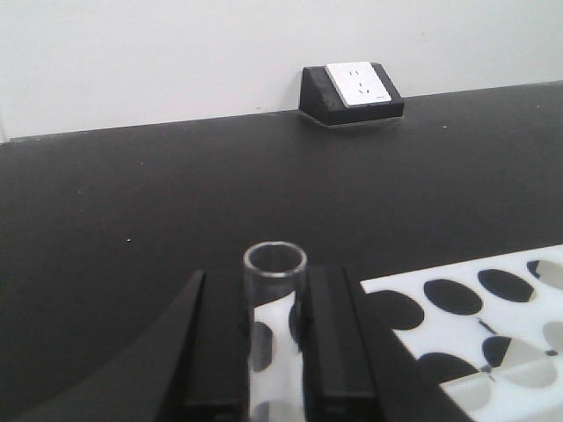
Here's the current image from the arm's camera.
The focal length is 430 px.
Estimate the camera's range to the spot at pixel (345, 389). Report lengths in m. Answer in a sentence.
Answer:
Its depth is about 0.079 metres.
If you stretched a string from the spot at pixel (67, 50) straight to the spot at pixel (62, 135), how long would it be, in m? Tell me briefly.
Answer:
Roughly 0.106 metres in a straight line.
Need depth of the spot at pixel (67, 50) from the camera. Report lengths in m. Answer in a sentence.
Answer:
It's about 0.534 metres away.
